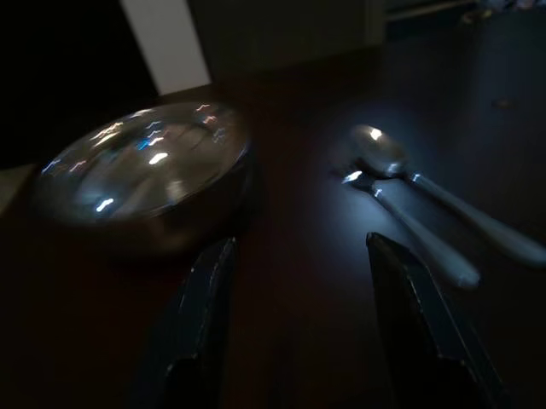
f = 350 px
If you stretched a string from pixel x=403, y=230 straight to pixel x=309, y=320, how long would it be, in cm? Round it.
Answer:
10 centimeters
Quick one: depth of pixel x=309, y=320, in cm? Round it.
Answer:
20 centimeters
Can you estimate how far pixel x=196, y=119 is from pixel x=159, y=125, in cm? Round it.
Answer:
4 centimeters
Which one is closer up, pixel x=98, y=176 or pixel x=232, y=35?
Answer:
pixel x=98, y=176
